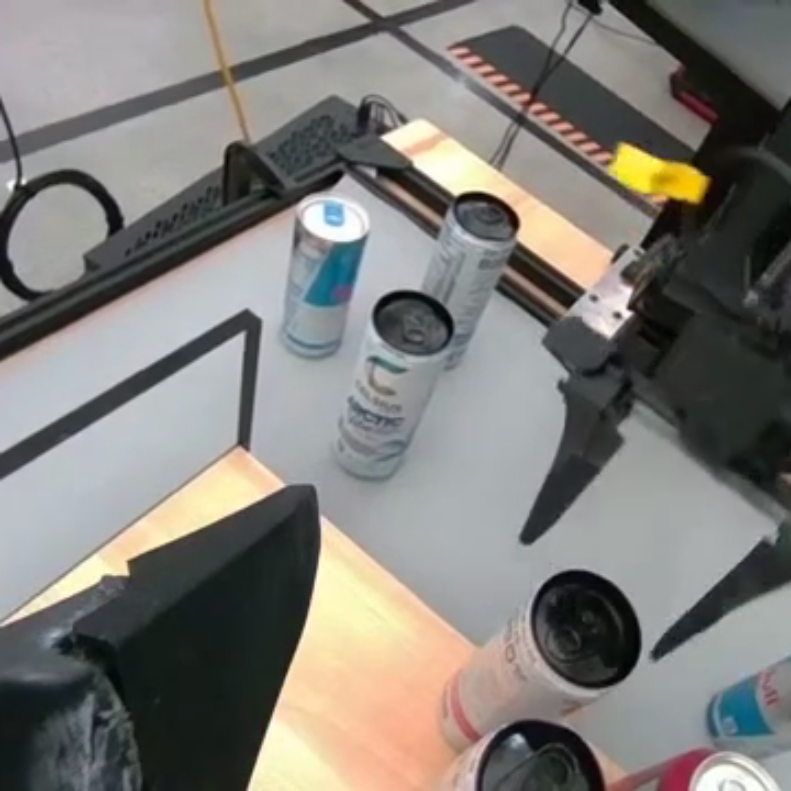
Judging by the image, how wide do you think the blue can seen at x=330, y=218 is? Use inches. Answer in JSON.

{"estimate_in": 2.0}

